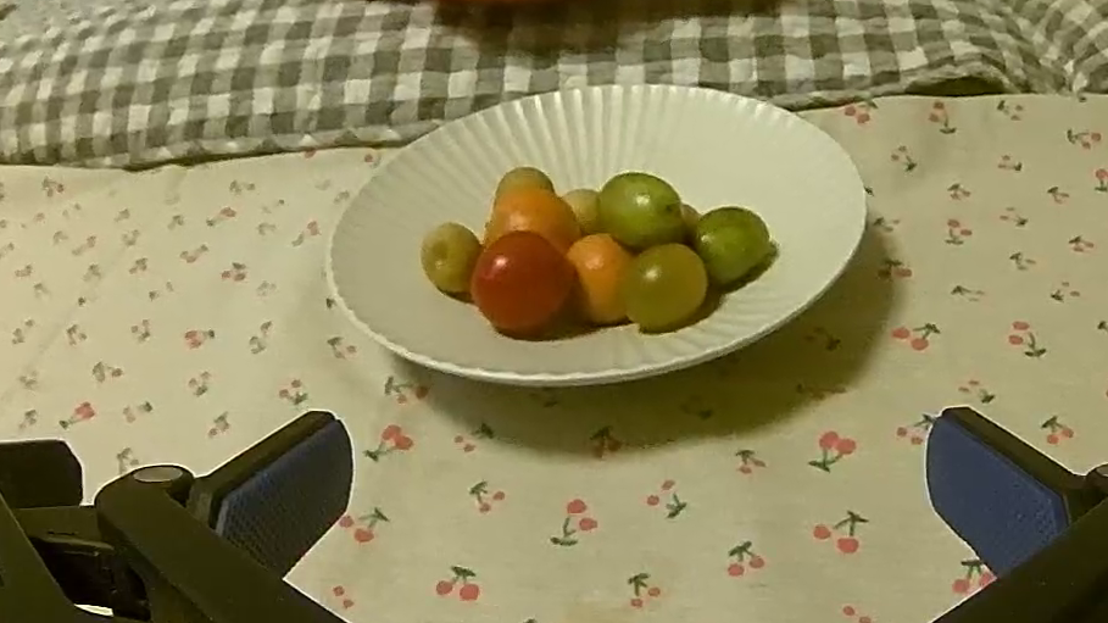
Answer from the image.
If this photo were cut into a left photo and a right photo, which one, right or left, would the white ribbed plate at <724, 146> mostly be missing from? left
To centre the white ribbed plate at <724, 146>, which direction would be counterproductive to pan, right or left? left
